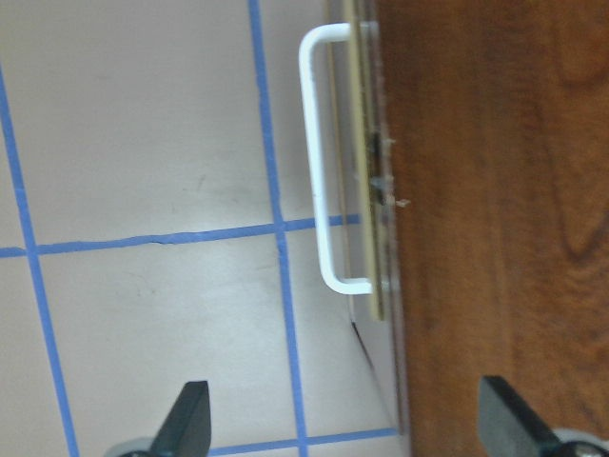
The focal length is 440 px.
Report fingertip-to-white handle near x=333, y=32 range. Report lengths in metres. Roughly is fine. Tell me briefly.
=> My estimate: 0.20 m.
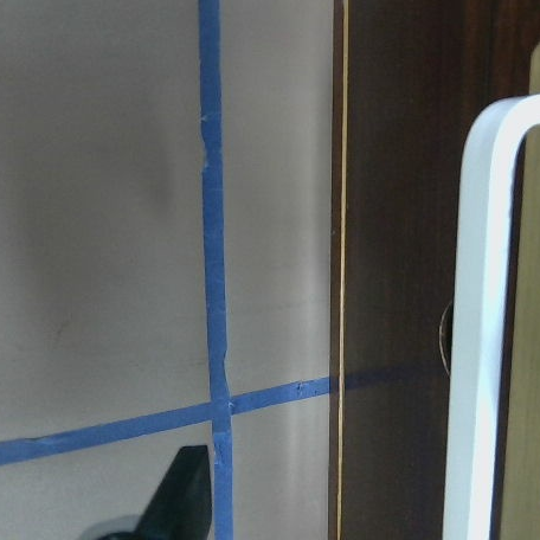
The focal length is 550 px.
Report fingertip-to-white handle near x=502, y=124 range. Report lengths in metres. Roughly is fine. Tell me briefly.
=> My estimate: 0.10 m.
